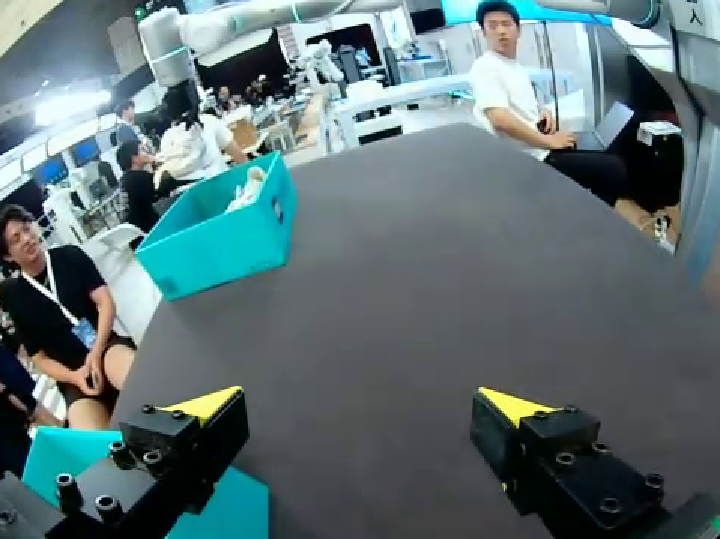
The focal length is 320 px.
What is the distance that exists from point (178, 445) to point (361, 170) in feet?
2.94

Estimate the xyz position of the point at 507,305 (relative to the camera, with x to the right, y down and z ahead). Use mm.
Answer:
(192, 47, 382)

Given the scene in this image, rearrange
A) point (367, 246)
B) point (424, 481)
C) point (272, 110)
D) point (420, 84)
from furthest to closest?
point (272, 110) → point (420, 84) → point (367, 246) → point (424, 481)

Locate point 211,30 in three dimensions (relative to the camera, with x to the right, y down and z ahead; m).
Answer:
(-0.323, -0.521, 0.490)

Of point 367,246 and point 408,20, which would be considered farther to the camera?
point 408,20

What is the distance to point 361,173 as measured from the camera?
2.877 ft

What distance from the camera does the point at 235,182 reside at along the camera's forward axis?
0.84 meters

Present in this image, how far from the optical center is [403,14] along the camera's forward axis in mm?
4808

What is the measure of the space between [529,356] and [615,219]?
1.175ft

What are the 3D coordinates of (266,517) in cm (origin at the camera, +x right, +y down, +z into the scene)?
(-9.3, 24.7, 23.6)

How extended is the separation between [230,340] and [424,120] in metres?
4.17

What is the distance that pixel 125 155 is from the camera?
1636 mm

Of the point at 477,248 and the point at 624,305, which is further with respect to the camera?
the point at 477,248

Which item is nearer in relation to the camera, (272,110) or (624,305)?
(624,305)

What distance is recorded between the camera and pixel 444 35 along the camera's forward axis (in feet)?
14.52

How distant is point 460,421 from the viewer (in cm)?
28.4

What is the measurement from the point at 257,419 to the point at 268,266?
1.050 ft

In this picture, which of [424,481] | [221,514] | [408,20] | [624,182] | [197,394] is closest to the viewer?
[221,514]

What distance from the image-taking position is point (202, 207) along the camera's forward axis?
86.7 centimetres

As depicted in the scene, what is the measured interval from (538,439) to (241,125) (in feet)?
7.54

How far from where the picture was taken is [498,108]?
107.9cm

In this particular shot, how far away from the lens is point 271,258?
589 millimetres

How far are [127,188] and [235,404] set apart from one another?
2.19m
